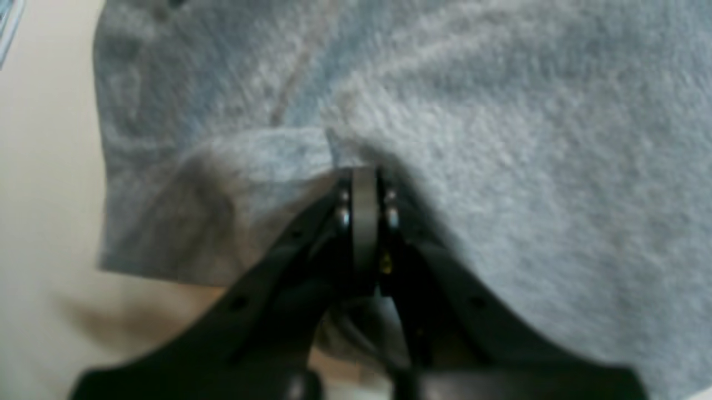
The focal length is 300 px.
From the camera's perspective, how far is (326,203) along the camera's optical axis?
0.331ft

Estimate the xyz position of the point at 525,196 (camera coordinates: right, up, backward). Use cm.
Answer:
(6.6, 0.3, -12.1)

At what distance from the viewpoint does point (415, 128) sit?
0.12m

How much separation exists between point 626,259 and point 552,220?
0.03m

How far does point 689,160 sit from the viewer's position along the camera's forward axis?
0.11 meters

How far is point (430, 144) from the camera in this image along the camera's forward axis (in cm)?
12.0

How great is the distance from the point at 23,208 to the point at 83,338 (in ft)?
0.22

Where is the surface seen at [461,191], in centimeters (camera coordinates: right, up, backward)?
(3.9, 0.4, -11.9)

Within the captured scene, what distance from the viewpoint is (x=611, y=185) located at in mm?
115

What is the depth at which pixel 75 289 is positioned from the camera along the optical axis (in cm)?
13.5

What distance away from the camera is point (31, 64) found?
0.455 ft

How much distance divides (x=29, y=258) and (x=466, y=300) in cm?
19.1

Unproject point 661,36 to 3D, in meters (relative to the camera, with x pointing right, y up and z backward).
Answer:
(0.110, 0.062, -0.109)

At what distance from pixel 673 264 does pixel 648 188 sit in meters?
0.03

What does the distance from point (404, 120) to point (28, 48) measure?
18.1cm

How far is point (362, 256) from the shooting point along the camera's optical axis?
0.10 meters

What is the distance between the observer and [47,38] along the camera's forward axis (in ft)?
0.45
